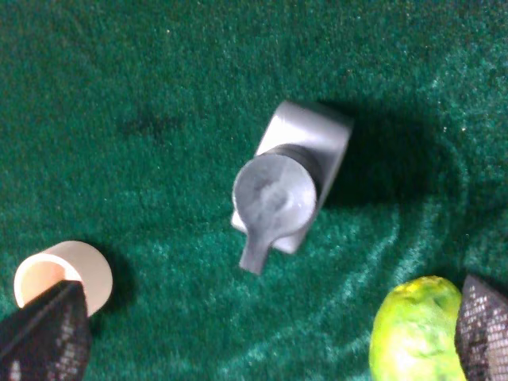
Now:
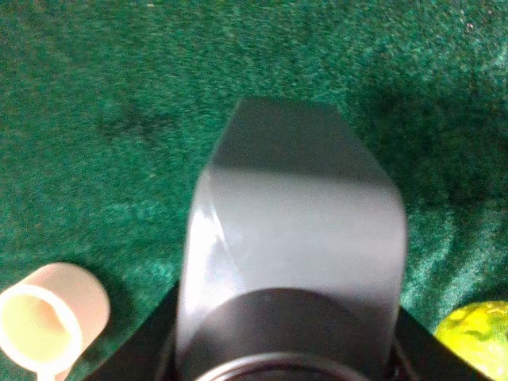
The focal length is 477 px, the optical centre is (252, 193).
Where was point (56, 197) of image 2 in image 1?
[77, 184]
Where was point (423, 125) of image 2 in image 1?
[375, 133]
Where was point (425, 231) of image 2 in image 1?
[377, 220]
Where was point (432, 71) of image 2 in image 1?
[383, 90]
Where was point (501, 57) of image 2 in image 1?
[436, 81]
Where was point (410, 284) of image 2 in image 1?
[365, 265]
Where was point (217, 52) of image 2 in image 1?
[217, 70]
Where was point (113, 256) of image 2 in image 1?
[120, 237]
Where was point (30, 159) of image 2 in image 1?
[59, 151]
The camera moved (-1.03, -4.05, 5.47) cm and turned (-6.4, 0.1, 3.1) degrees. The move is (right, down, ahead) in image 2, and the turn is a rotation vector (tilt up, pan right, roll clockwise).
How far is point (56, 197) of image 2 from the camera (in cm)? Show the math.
Same point in image 1: (77, 184)
Lens distortion: small
Corrected for the turn = (77, 184) rotated by (6.4, -0.1, -3.1) degrees = (73, 140)
Shift in y = 140 - 197 = -57 px
Pixels from centre = 140 - 193 = -53 px
Depth = (focal length * move down - pixels from centre * move ahead) / shift = (477 * (-4.05) - (-53) * 5.47) / (-57) = (-1931.85 - (-289.91)) / (-57) = -1641.94 / (-57) = 28.8 cm
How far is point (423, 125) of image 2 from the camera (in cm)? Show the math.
Same point in image 1: (375, 133)
Lens distortion: small
Corrected for the turn = (375, 133) rotated by (6.4, -0.1, -3.1) degrees = (372, 71)
Shift in y = 71 - 125 = -54 px
Pixels from centre = 71 - 193 = -122 px
Depth = (focal length * move down - pixels from centre * move ahead) / shift = (477 * (-4.05) - (-122) * 5.47) / (-54) = (-1931.85 - (-667.34)) / (-54) = -1264.51 / (-54) = 23.4 cm
